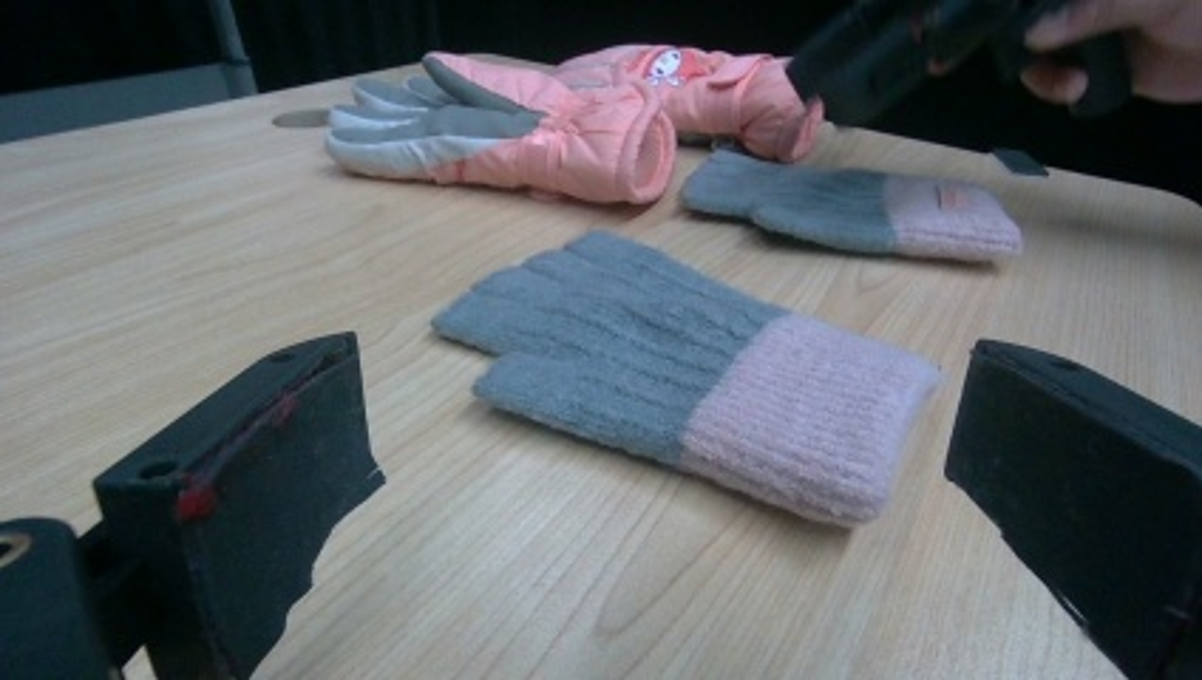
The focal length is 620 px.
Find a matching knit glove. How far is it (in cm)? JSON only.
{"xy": [707, 381], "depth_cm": 18.3}
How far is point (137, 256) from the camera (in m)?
0.265
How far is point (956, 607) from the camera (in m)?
0.142
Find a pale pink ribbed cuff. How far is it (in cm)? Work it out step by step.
Position in the image: (803, 417)
Endpoints: (720, 380), (899, 452)
Size in pixels = √((899 - 720)² + (452 - 380)²) = 193 px
Real size ≈ 5.1 cm
Distance = focal length · real size / size in pixels = 620 · 5.1 / 193 = 16.4 cm
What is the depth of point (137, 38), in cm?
135.8
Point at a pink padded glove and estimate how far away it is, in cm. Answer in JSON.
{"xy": [514, 134], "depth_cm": 31.6}
